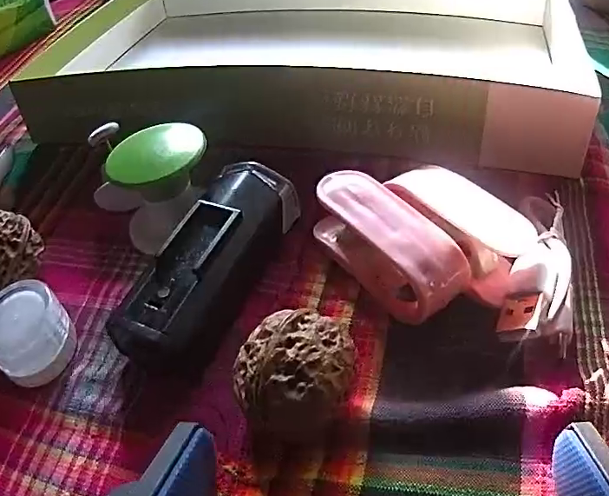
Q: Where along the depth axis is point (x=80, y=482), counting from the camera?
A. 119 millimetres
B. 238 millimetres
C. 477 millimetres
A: A.
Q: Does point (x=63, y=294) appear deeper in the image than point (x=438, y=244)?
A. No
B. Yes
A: B.
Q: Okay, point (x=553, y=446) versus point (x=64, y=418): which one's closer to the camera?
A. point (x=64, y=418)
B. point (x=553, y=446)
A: B.
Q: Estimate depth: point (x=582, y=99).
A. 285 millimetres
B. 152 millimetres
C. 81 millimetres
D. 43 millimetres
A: B.
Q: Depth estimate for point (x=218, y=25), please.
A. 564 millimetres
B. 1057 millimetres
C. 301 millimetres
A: C.
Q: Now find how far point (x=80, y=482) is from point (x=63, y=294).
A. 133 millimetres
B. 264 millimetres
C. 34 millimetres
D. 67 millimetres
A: D.
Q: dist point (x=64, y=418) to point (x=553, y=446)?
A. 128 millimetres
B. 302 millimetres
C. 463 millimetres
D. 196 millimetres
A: A.
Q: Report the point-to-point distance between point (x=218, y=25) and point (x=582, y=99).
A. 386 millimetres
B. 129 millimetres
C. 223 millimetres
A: C.
